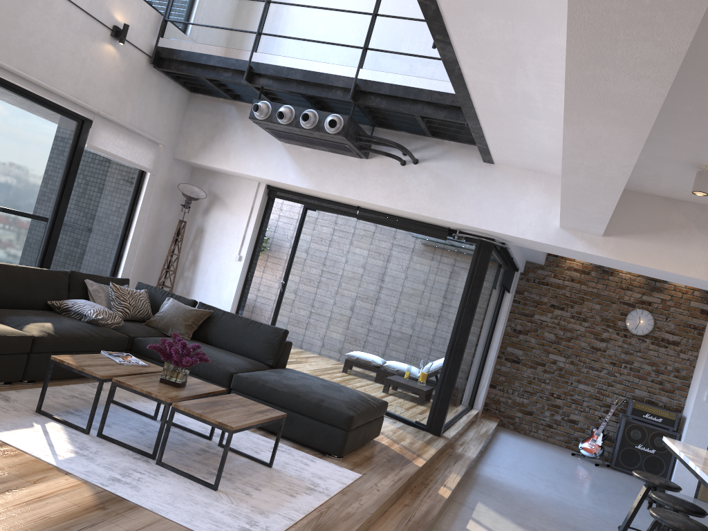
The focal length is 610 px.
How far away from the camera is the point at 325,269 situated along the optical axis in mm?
7297

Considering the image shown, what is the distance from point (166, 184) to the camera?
22.4 ft

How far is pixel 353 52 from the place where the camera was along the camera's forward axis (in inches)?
214

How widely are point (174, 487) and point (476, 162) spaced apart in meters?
3.96

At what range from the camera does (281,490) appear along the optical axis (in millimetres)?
3488

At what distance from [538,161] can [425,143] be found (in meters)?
1.17

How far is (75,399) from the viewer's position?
4.08 meters

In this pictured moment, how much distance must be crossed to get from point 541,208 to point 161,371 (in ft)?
11.6

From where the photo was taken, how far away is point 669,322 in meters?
8.34

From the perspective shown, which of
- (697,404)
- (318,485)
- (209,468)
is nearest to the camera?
(209,468)

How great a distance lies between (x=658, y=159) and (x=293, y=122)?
3.03 m

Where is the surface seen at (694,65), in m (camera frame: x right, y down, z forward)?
(1.59, -0.98, 2.87)

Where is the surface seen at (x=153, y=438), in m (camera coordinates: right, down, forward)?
(-1.23, 1.00, 3.76)

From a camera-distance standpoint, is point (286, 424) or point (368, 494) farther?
point (286, 424)

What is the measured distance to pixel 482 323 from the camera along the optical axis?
289 inches

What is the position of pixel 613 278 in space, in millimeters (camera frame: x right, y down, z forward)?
(3647, 57, 8611)

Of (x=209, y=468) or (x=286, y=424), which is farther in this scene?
(x=286, y=424)

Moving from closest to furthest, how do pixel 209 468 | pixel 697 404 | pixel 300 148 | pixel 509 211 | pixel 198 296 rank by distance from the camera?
pixel 209 468, pixel 509 211, pixel 300 148, pixel 198 296, pixel 697 404

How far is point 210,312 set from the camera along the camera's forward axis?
5.60 metres

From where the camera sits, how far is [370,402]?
16.2 feet

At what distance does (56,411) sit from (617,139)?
3.49m

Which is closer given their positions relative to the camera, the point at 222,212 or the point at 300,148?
the point at 300,148

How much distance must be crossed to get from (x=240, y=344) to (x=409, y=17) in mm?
3200
